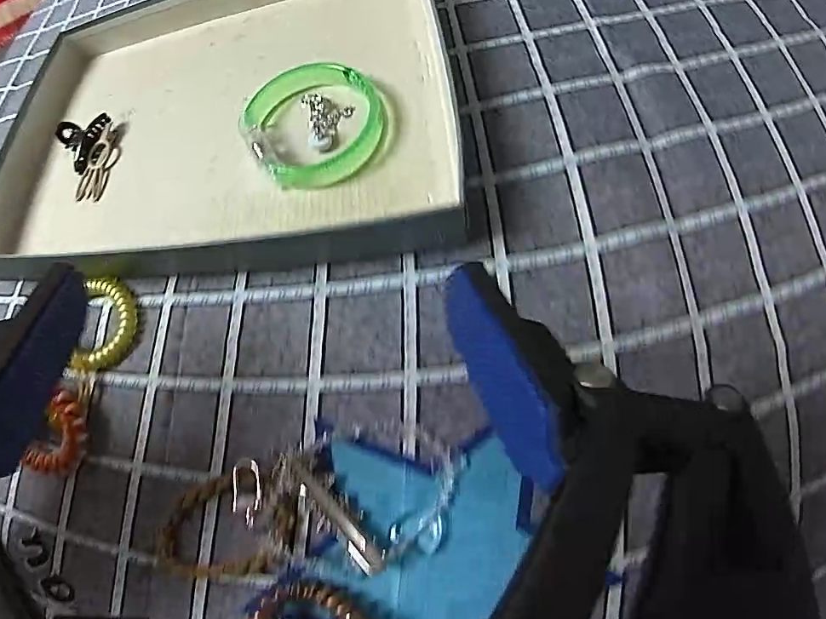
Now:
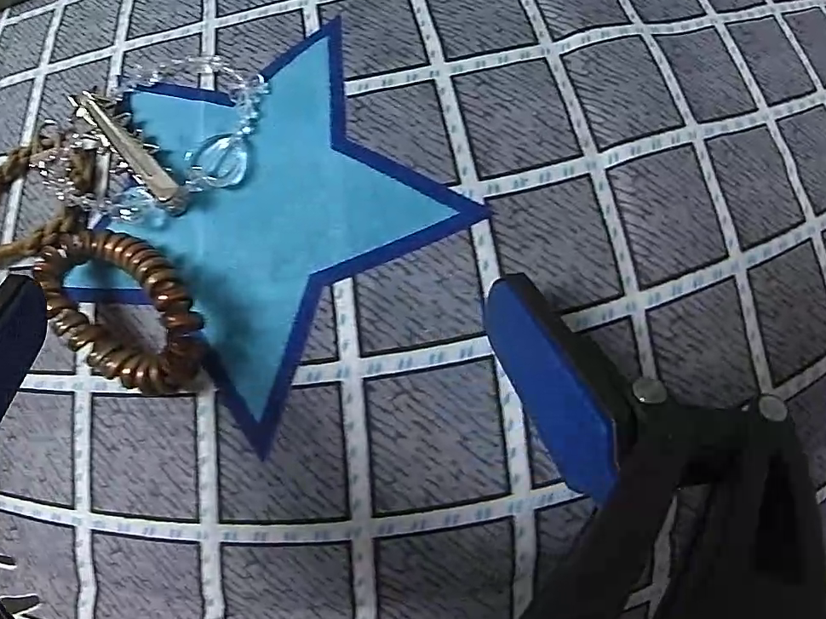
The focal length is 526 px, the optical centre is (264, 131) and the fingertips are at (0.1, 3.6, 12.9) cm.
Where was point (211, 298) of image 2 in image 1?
out of view
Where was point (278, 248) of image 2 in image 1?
[459, 601]
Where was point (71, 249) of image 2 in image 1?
[282, 594]
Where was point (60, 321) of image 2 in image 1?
out of view
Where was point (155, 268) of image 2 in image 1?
[353, 613]
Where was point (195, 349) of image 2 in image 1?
out of view
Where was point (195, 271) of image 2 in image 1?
[388, 613]
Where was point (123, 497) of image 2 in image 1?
out of view
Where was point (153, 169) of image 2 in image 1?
[357, 536]
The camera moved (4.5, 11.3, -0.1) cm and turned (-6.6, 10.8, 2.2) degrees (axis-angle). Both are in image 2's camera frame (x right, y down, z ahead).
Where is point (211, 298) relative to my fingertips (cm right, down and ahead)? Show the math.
Match in image 1: out of view, so can't triangulate
Estimated depth ≈ 14.3 cm
Right of the camera ≈ -1.5 cm
Down from the camera ≈ 4.7 cm
From the fingertips = (right, down, depth) − fingertips = (-1.5, 4.7, 14.3) − (0.1, 3.6, 12.9) = (-1.6, 1.1, 1.4) cm
Between the fingers? maybe
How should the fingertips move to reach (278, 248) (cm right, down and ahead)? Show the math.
Match in image 1: (459, 601)
Lens distortion: too large to triangulate
Estimated depth ≈ 14.5 cm
Right of the camera = (x − centre x) × depth ÷ focal length = (278 − 264) × 14.5 ÷ 526 = 0.4 cm
Down from the camera = (y − centre y) × depth ÷ focal length = (248 − 131) × 14.5 ÷ 526 = 3.2 cm
From the fingertips = (right, down, depth) − fingertips = (0.4, 3.2, 14.5) − (0.1, 3.6, 12.9) = (0.3, -0.4, 1.6) cm
Between the fingers? no
